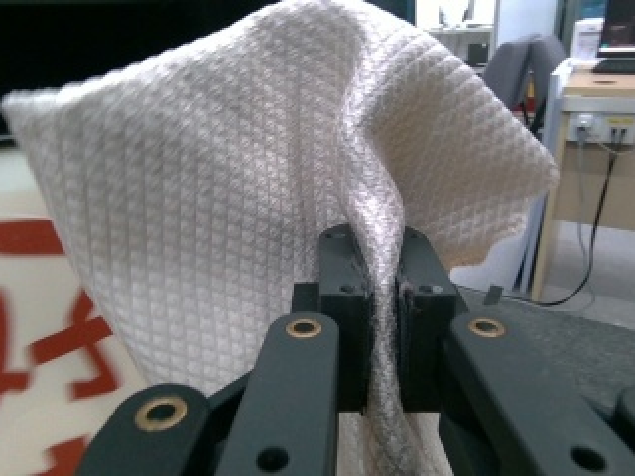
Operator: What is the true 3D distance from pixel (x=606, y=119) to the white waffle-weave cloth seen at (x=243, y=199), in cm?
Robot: 132.6 cm
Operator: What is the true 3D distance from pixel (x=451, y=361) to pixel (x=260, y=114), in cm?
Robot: 6.7 cm
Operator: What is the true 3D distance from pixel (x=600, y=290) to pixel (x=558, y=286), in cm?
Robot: 13.6 cm
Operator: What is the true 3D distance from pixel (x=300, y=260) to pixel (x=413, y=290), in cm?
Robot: 4.0 cm
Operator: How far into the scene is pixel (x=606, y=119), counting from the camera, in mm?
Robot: 1120 mm
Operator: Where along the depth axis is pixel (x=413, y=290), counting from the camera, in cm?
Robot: 7.5 cm
